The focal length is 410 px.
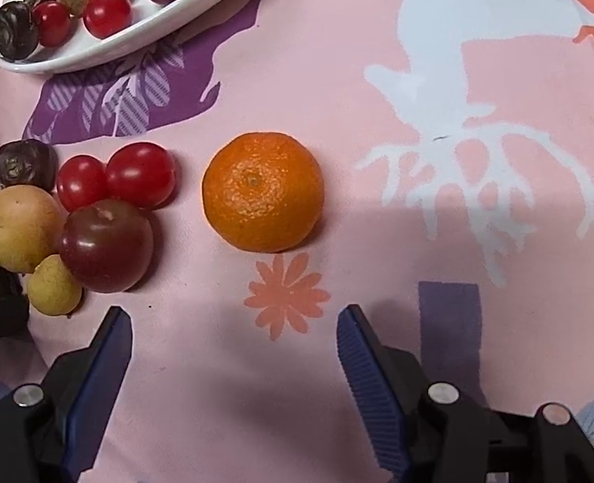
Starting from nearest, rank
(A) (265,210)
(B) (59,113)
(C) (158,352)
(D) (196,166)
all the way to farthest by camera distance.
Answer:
(A) (265,210), (C) (158,352), (D) (196,166), (B) (59,113)

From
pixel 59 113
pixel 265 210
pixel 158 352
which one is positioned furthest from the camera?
pixel 59 113

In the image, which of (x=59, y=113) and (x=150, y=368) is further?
(x=59, y=113)

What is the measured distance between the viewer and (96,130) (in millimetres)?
202

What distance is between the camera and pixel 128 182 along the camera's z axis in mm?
162

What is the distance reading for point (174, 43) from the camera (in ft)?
0.679

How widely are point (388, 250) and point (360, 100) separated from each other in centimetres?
6.8

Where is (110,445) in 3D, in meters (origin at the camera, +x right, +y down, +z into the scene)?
(-0.079, 0.093, 0.152)

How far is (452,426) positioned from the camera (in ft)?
0.234

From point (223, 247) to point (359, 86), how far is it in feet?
0.307

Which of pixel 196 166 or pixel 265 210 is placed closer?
pixel 265 210

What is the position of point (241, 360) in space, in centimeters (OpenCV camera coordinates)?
(-2.0, 4.6, 15.4)

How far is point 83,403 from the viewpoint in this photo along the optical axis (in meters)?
0.073

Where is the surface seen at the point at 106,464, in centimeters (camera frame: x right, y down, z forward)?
(-8.1, 10.2, 15.0)

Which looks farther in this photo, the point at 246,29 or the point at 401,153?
the point at 246,29

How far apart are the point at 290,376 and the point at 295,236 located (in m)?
0.052

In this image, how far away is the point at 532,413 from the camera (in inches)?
4.94

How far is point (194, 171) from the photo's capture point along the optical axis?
18.1cm

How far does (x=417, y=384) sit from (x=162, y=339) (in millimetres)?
112

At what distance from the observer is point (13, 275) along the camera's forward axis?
6.70 inches

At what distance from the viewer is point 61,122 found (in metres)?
0.209

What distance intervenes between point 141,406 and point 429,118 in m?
0.172

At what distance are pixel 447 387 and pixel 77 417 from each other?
7.7 cm
